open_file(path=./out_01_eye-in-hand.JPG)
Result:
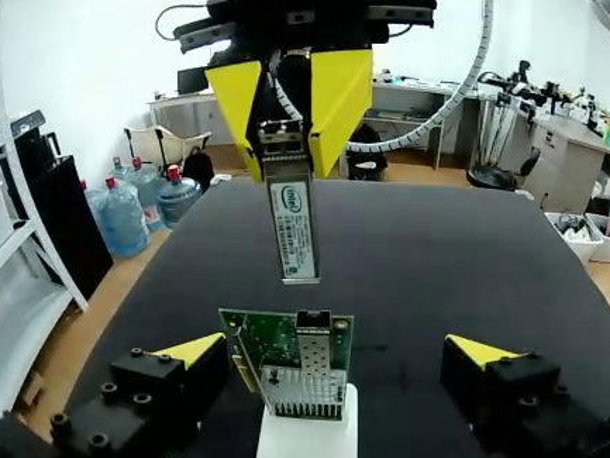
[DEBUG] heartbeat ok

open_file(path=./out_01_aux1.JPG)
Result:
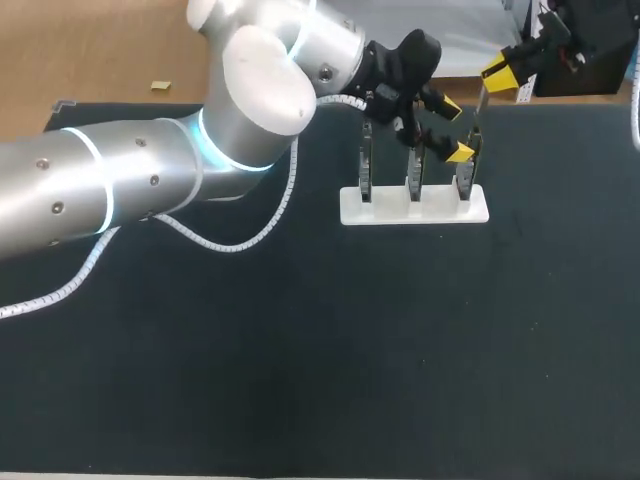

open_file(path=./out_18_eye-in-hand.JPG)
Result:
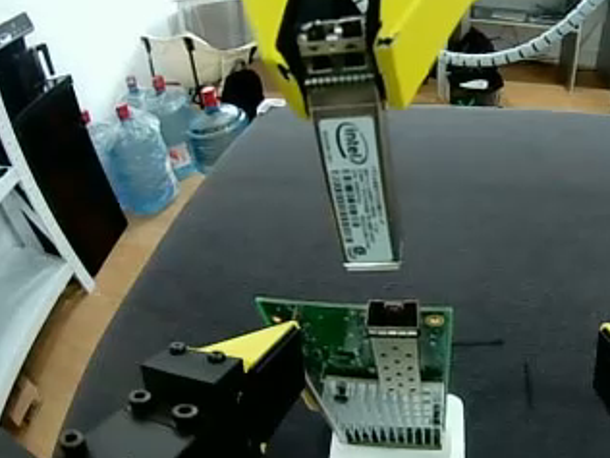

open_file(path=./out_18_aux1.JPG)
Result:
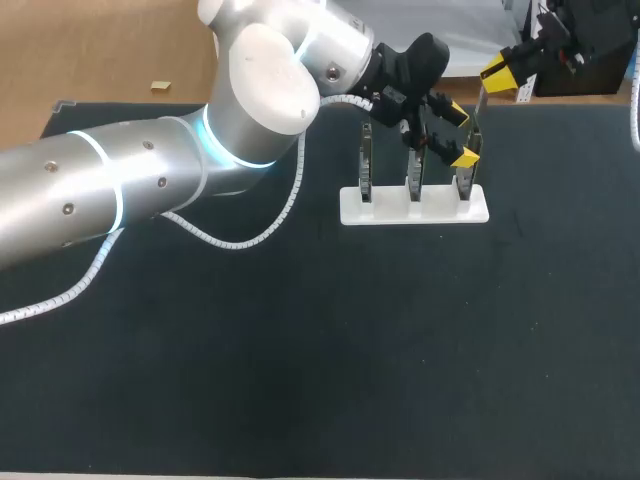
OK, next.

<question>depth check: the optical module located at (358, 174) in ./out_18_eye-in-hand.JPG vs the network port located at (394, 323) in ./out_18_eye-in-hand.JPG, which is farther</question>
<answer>the network port</answer>
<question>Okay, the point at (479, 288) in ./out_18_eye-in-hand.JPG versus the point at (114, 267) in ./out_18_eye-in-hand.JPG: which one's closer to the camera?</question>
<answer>the point at (479, 288) in ./out_18_eye-in-hand.JPG</answer>
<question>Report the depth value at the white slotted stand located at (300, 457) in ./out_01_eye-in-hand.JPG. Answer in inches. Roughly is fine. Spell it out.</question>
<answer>seven inches</answer>
